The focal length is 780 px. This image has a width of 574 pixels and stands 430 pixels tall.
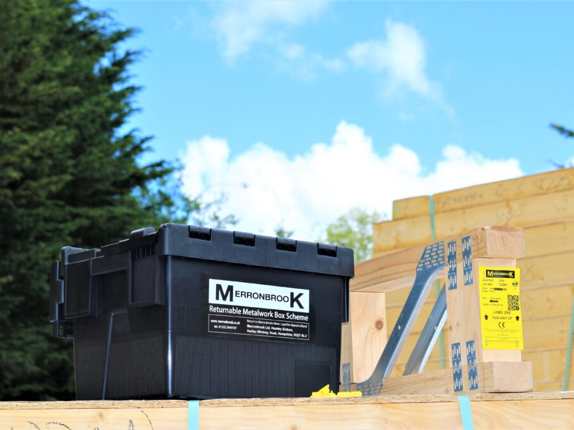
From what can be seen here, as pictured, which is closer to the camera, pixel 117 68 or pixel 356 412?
pixel 356 412

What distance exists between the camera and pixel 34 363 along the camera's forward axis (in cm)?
1513

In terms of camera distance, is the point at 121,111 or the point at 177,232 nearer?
the point at 177,232

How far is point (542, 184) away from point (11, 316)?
11.9 m

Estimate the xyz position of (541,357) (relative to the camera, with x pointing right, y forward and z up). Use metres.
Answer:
(1.99, 6.04, -1.12)

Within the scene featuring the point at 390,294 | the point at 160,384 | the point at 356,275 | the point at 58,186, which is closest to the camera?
the point at 160,384

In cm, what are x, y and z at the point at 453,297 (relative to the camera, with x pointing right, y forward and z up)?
(55, 254, -27)

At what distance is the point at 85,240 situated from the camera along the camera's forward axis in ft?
57.7

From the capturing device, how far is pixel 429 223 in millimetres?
6915

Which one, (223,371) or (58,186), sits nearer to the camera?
(223,371)

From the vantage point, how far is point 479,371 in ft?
7.62

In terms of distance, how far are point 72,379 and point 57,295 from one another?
1358 centimetres

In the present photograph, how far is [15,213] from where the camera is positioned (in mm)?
14861

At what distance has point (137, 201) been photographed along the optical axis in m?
19.0

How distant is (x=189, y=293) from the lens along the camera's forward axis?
241 centimetres

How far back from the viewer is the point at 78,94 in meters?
17.8

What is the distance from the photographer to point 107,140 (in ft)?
61.2

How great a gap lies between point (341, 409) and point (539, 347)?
452 cm

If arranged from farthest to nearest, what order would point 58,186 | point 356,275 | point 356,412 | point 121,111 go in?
point 121,111
point 58,186
point 356,275
point 356,412

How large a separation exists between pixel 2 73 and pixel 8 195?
7.92 ft

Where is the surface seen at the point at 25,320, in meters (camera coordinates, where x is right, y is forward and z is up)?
(-5.14, 15.31, -2.07)

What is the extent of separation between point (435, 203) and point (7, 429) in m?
5.44

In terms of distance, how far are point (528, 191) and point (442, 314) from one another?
3.95m
